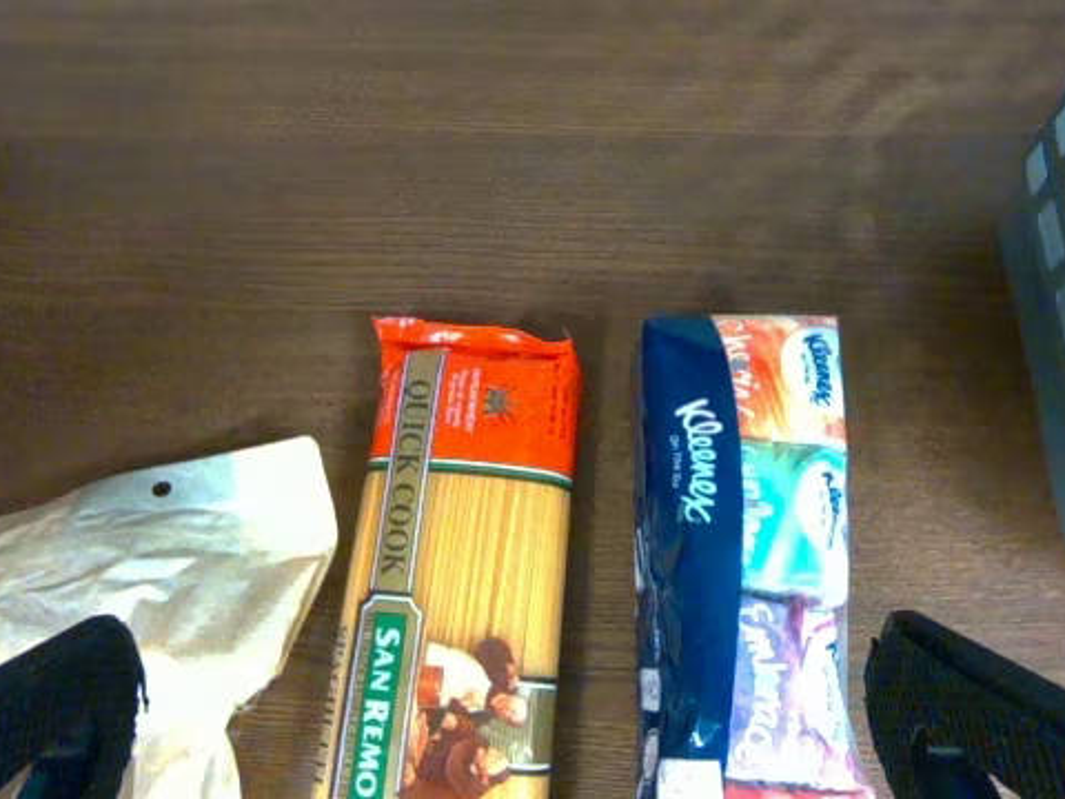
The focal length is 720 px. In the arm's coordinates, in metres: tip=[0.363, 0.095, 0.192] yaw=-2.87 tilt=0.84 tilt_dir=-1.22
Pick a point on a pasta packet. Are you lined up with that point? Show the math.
Pasta packet: pixel (442, 691)
Going straight down, the gripper lands at: (561, 678)
Error right in the image ≈ -0.042 m
Error up in the image ≈ -0.004 m
Image right, in the arm's axes = (cos(yaw), sin(yaw)) = (cos(-2.87), sin(-2.87)) = (-0.963, -0.268)
Image up, in the arm's axes = (-sin(yaw), cos(yaw)) = (0.268, -0.963)
Move = error right × image right + error up × image up = -0.042 × (-0.963, -0.268) + (-0.004) × (0.268, -0.963) = (0.039, 0.015) m
Target = tip + move = (0.363, 0.095) + (0.039, 0.015) = (0.402, 0.110) m
Length of the move = √(0.039² + 0.015²) = 0.042 m
Lined up (within 0.02 m)? 0.042 ≥ 0.02, so no
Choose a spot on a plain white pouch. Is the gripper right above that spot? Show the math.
Plain white pouch: pixel (185, 547)
Going straight down, the gripper lands at: (561, 678)
Error right in the image ≈ -0.151 m
Error up in the image ≈ 0.048 m
Image right, in the arm's axes = (cos(yaw), sin(yaw)) = (cos(-2.87), sin(-2.87)) = (-0.963, -0.268)
Image up, in the arm's axes = (-sin(yaw), cos(yaw)) = (0.268, -0.963)
Move = error right × image right + error up × image up = -0.151 × (-0.963, -0.268) + 0.048 × (0.268, -0.963) = (0.158, -0.006) m
Target = tip + move = (0.363, 0.095) + (0.158, -0.006) = (0.521, 0.089) m
Length of the move = √(0.158² + (-0.006)²) = 0.158 m
Lined up (within 0.02 m)? 0.158 ≥ 0.02, so no
